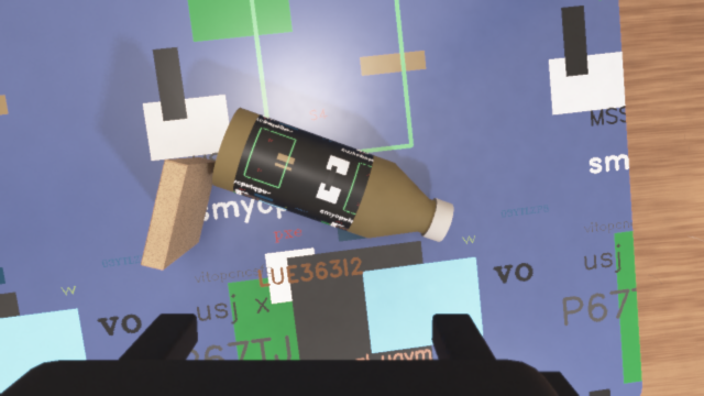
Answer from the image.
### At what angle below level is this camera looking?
about 83 deg

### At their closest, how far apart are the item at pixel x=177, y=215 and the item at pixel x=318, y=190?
about 0.7 cm

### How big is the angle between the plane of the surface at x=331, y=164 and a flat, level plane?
about 27 deg

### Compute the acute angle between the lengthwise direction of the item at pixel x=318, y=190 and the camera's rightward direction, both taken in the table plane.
about 20 deg

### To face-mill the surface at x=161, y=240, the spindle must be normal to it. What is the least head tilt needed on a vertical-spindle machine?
about 0 deg

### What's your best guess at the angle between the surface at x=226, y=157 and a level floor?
about 12 deg

